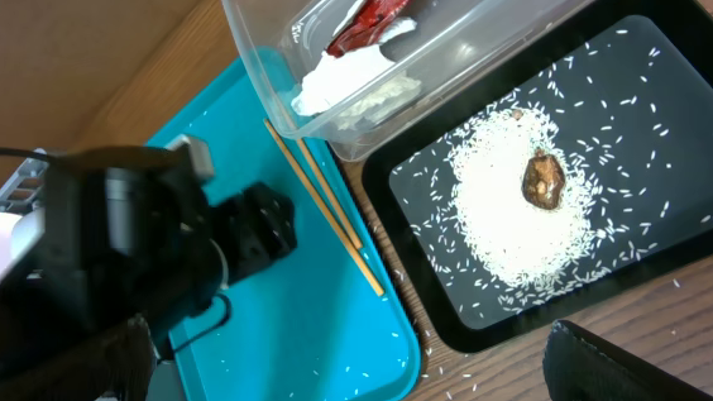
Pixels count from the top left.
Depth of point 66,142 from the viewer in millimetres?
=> Maybe 650 mm.
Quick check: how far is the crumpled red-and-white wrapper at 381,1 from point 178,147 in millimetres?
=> Straight line: 223 mm.
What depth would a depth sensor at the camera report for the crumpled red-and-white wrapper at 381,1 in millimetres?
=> Around 373 mm.
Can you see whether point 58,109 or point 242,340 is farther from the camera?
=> I think point 58,109.
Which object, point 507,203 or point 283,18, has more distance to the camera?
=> It's point 283,18.
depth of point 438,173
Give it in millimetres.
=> Approximately 379 mm.
